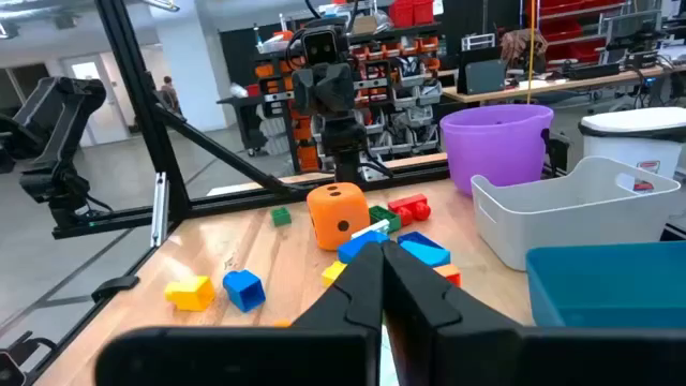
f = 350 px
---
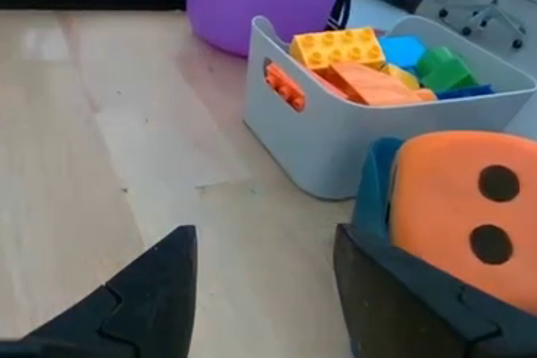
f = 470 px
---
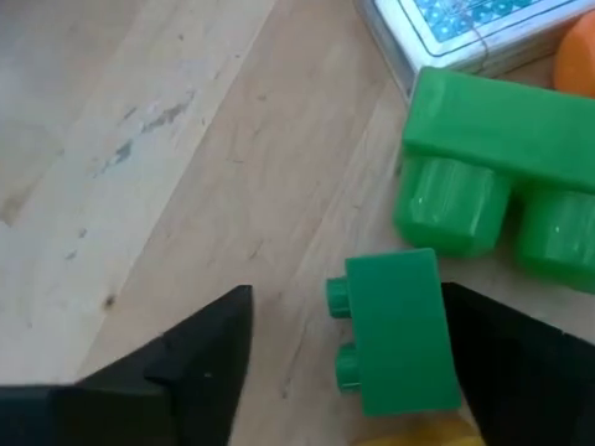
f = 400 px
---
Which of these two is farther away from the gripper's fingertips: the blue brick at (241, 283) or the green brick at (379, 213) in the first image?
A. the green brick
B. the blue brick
A.
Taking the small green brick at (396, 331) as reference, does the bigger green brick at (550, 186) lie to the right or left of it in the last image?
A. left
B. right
B.
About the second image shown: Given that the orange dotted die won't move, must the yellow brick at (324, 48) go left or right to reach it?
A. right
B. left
A.
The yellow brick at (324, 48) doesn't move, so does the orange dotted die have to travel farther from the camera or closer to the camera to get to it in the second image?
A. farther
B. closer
A.
